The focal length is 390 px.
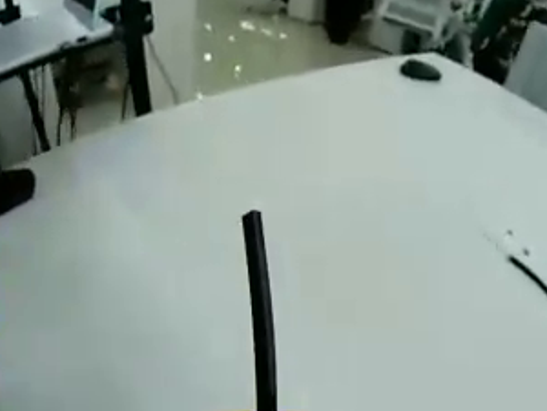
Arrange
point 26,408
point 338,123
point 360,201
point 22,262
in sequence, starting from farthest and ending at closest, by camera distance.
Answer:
point 338,123 → point 360,201 → point 22,262 → point 26,408

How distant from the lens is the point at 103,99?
7.174ft

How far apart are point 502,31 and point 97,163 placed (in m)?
2.566

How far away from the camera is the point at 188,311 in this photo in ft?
1.012

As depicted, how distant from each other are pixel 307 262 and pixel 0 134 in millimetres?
1769

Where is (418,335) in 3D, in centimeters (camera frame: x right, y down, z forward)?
(12.7, 11.1, 30.6)

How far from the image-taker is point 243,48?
321.8 cm

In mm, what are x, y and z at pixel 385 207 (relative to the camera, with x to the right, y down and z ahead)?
(130, 1, 434)

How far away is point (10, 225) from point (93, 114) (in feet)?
6.377

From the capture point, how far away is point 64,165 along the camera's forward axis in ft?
1.489

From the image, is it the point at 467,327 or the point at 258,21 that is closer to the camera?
the point at 467,327

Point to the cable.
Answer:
(254, 304)

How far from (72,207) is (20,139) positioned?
1548 millimetres

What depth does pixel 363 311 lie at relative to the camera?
0.322 metres

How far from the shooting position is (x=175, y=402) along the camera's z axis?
0.806 feet

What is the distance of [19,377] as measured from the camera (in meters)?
0.238

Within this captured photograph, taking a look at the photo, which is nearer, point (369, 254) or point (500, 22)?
point (369, 254)

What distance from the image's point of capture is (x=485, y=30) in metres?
2.158
